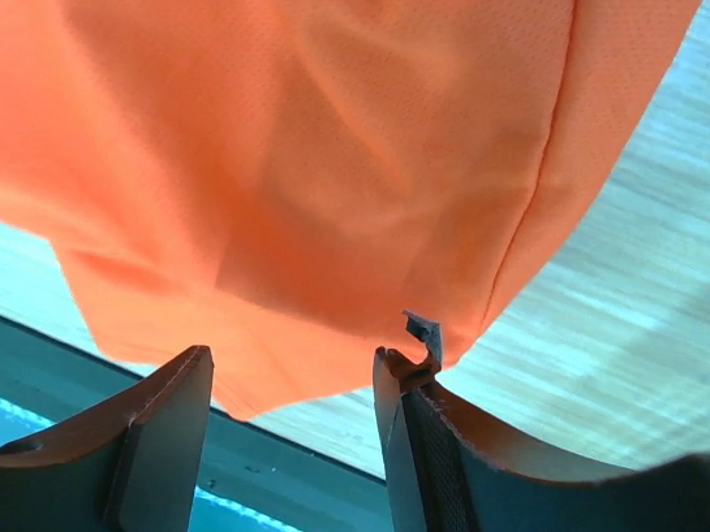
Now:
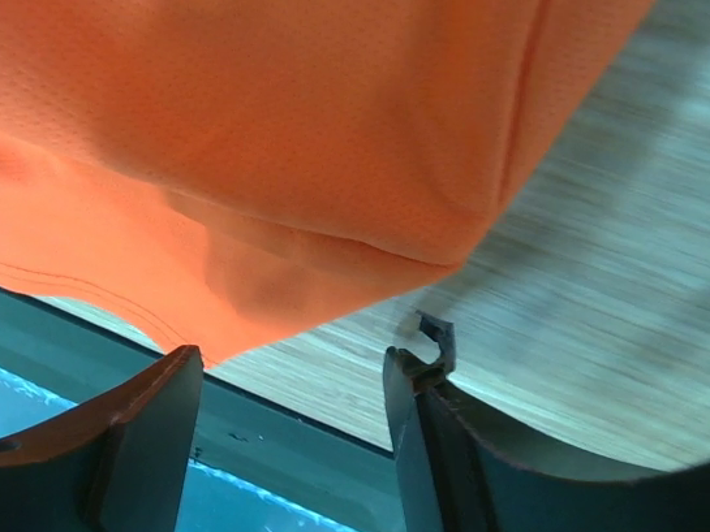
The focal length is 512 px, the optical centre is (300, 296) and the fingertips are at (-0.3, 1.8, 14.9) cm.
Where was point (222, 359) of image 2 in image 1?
[263, 410]
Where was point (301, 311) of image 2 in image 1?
[340, 378]
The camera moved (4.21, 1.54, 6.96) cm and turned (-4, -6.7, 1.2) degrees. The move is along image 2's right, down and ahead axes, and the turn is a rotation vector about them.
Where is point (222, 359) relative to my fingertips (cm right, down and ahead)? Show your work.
In image 1: (263, 410)
Lens distortion: small
Without the rotation = (263, 410) rotated by (4, 6.7, -1.2) degrees = (325, 373)
Parallax in x = 325 − 222 = 103 px
Pixels from centre = 325 − 300 = 25 px
Depth = (focal length × move right − pixels from centre × move ahead) / parallax = (512 × 4.21 − 25 × 6.96) / 103 = (2155.52 − 174) / 103 = 1981.52 / 103 = 19.2 cm
Right of the camera = (x − centre x) × depth / focal length = (222 − 300) × 19.2 / 512 = -2.9 cm
Down from the camera = (y − centre y) × depth / focal length = (359 − 296) × 19.2 / 512 = 2.4 cm
Offset = (right, down, depth) − fingertips = (-2.9, 2.4, 19.2) − (-0.3, 1.8, 14.9) = (-2.6, 0.6, 4.3) cm
Would closing now pinch that exact spot? no
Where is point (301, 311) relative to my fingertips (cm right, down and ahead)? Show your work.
In image 1: (340, 378)
Lens distortion: small
Without the rotation = (340, 378) rotated by (4, 6.7, -1.2) degrees = (402, 341)
Parallax in x = 402 − 301 = 101 px
Pixels from centre = 402 − 300 = 102 px
Depth = (focal length × move right − pixels from centre × move ahead) / parallax = (512 × 4.21 − 102 × 6.96) / 101 = (2155.52 − 709.92) / 101 = 1445.6 / 101 = 14.3 cm
Right of the camera = (x − centre x) × depth / focal length = (301 − 300) × 14.3 / 512 = 0.0 cm
Down from the camera = (y − centre y) × depth / focal length = (311 − 296) × 14.3 / 512 = 0.4 cm
Offset = (right, down, depth) − fingertips = (0.0, 0.4, 14.3) − (-0.3, 1.8, 14.9) = (0.3, -1.4, -0.6) cm
Would closing now pinch that exact spot? maybe
